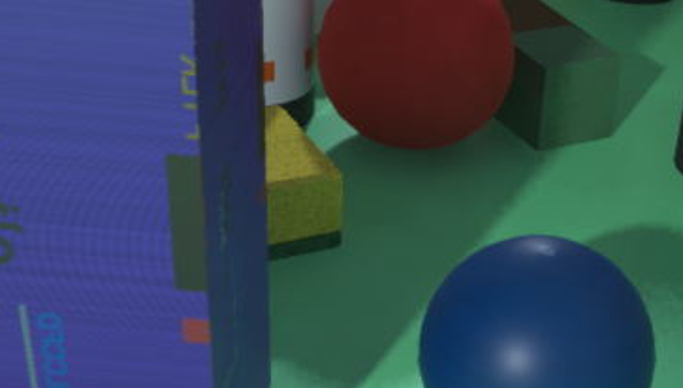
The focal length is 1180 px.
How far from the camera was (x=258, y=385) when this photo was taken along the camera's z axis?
34.5 cm

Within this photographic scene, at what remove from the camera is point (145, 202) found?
258 mm

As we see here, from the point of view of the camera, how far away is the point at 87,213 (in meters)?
0.26

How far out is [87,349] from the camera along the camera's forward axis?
0.917ft

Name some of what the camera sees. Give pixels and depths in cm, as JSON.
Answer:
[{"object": "block", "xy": [561, 89], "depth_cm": 50.5}]
